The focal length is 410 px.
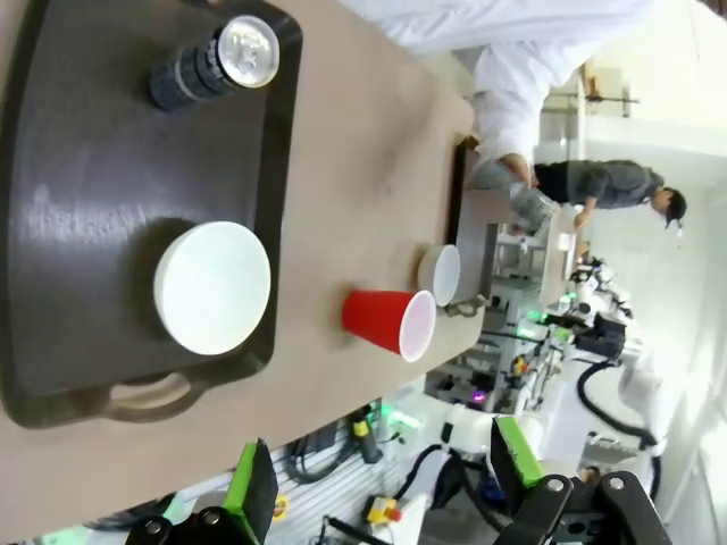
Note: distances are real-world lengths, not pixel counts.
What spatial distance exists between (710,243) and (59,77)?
5.71m

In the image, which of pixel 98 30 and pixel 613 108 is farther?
pixel 613 108

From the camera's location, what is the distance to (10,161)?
216 millimetres

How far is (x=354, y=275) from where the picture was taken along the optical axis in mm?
702

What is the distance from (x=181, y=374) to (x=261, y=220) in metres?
0.19

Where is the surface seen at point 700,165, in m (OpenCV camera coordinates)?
(4.156, -1.398, 3.552)

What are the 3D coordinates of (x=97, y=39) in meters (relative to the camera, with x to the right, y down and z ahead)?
(-0.210, -0.198, 0.247)

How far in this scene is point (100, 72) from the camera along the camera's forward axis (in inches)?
10.29

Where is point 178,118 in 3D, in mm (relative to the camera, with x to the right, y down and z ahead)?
(-166, -154, 345)

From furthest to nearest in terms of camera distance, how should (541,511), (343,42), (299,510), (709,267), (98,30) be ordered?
(709,267) > (299,510) > (343,42) > (98,30) > (541,511)

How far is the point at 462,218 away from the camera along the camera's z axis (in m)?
0.99

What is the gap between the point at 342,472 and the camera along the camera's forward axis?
129.9 centimetres

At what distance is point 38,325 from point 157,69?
0.23 metres

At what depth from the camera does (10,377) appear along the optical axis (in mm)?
240

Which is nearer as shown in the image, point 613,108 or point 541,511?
point 541,511

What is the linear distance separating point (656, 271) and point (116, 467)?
5451 millimetres

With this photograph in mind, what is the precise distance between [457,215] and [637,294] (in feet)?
15.21

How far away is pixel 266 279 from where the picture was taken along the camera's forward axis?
0.40m

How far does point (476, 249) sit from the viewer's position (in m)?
1.11

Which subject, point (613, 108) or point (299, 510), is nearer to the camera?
point (299, 510)

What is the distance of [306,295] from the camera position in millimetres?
601

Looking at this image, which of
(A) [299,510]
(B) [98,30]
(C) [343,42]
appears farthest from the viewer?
(A) [299,510]

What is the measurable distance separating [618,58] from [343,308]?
531.3 centimetres
